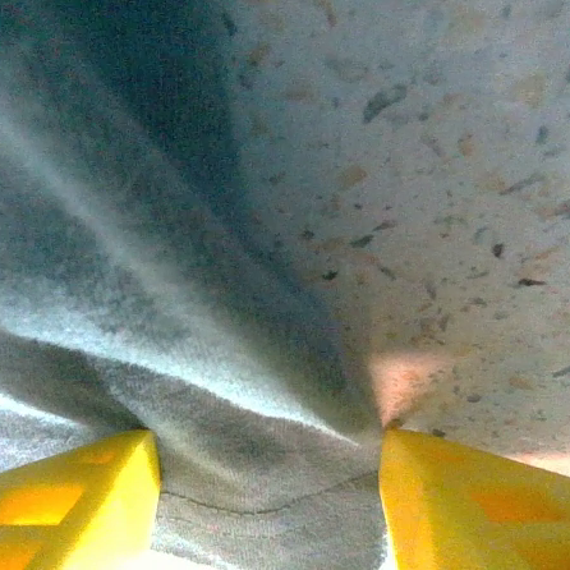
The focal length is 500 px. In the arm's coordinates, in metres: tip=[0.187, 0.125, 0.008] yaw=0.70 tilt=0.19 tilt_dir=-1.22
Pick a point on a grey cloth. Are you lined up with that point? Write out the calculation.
Grey cloth: at (61, 289)
Spot straight below the gripper: (269, 448)
Gap right in the image ≈ -0.030 m
Gap up in the image ≈ 0.039 m
Image right, in the arm's axes = (cos(yaw), sin(yaw)) = (cos(0.70), sin(0.70)) = (0.765, 0.644)
Image up, in the arm's axes = (-sin(yaw), cos(yaw)) = (-0.644, 0.765)
Move = gap right * image right + gap up * image up = -0.030 * (0.765, 0.644) + 0.039 * (-0.644, 0.765) = (-0.048, 0.011) m
Goal = tip + move = (0.187, 0.125) + (-0.048, 0.011) = (0.139, 0.136) m
Length of the move = sqrt((-0.048)^2 + 0.011^2) = 0.049 m
Lined up (within 0.02 m)? 0.049 >= 0.02, so no
